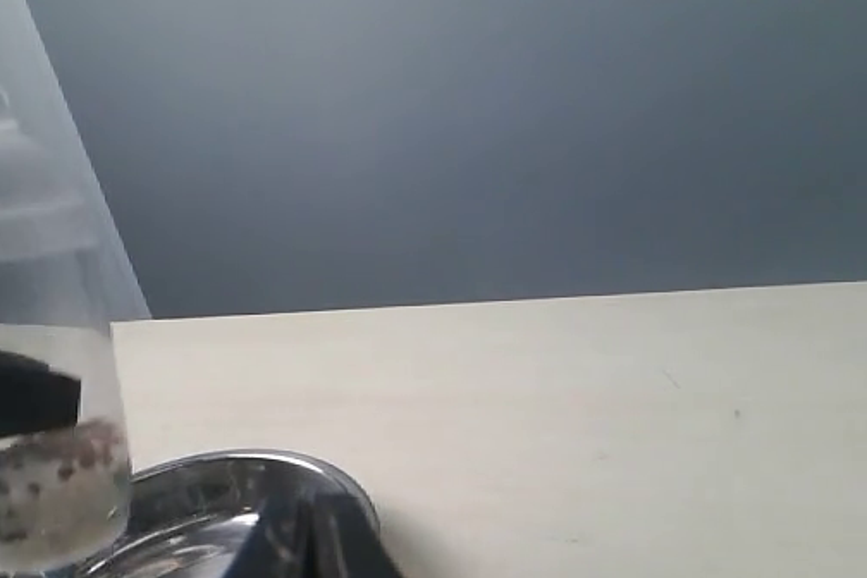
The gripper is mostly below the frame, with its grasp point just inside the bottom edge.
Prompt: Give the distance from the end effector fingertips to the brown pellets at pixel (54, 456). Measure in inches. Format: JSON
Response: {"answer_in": 7.4}

